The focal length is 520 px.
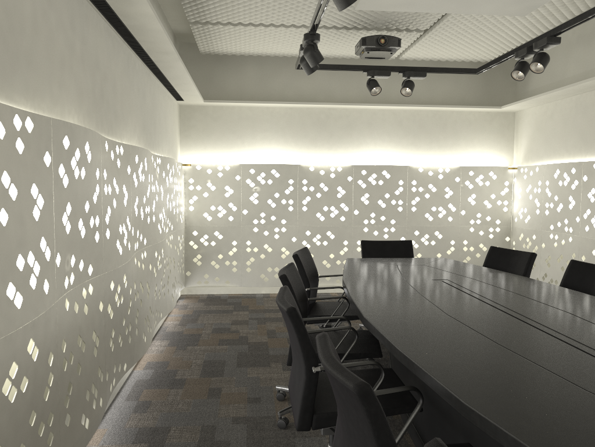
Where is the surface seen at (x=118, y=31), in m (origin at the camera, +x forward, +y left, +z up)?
(2.85, 0.99, 1.06)

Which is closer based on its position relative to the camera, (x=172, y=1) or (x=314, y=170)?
(x=172, y=1)

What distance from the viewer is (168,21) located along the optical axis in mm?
4706

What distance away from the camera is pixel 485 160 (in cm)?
578

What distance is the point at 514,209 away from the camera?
579 cm

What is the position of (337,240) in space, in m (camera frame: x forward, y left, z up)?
(5.54, -0.43, -0.18)

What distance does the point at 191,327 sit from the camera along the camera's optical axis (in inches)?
169

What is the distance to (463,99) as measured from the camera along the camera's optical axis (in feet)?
18.7

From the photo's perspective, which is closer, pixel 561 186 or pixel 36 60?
pixel 36 60

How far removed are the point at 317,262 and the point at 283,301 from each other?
3.64m

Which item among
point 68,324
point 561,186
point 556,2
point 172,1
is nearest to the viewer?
point 68,324

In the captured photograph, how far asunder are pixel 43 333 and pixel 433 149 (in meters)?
4.81

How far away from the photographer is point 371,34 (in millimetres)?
4456

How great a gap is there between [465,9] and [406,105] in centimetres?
260

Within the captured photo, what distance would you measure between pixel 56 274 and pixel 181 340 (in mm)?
2195

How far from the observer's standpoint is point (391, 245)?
410 centimetres

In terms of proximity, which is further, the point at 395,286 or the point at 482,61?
the point at 482,61

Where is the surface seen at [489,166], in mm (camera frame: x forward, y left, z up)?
(5622, -2095, 618)

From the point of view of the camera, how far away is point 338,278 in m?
5.60

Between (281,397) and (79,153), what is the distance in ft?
5.41

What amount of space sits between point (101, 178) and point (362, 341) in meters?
1.50

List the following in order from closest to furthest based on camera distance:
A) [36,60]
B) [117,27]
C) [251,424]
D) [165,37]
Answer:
[36,60]
[251,424]
[117,27]
[165,37]

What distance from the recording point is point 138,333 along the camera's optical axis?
3.16 m
